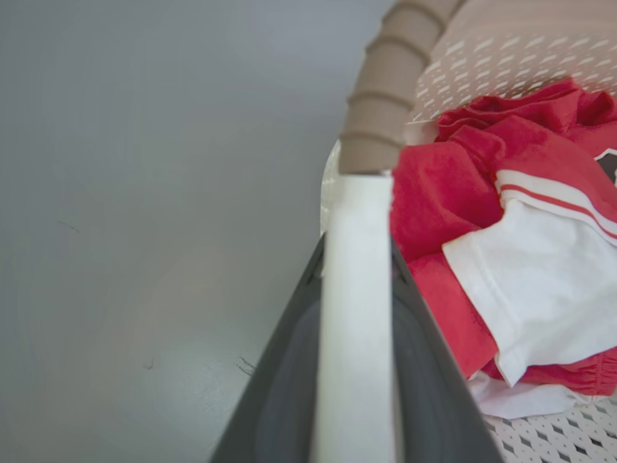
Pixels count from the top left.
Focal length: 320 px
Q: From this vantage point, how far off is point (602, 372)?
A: 164 millimetres
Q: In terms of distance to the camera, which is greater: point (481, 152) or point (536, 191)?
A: point (481, 152)
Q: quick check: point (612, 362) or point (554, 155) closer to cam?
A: point (554, 155)
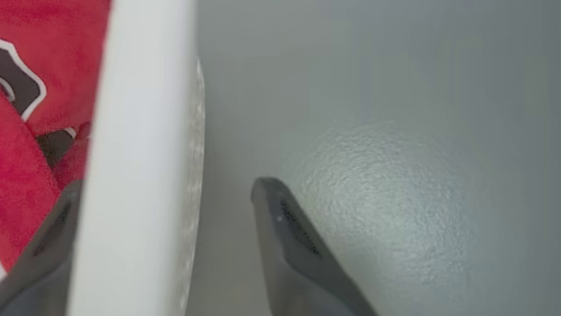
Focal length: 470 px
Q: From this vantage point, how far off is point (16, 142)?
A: 142 millimetres
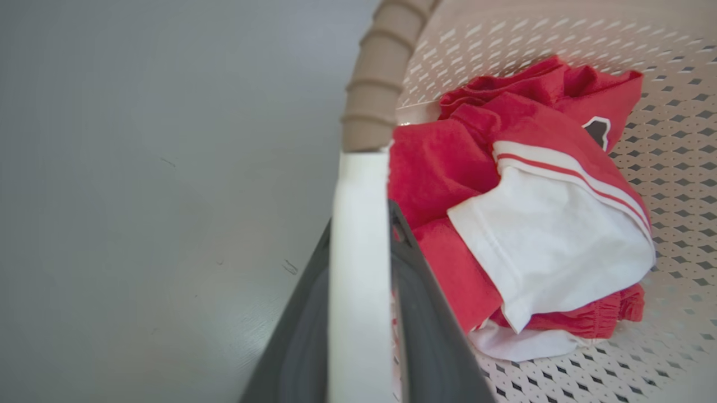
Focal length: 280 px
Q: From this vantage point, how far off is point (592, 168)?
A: 155 millimetres
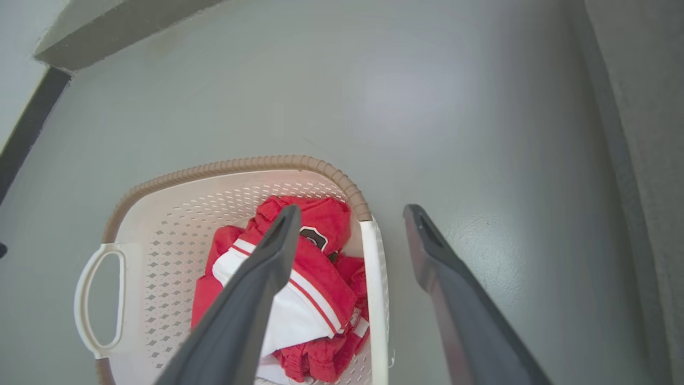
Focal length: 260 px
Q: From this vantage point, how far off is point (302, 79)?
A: 346 millimetres
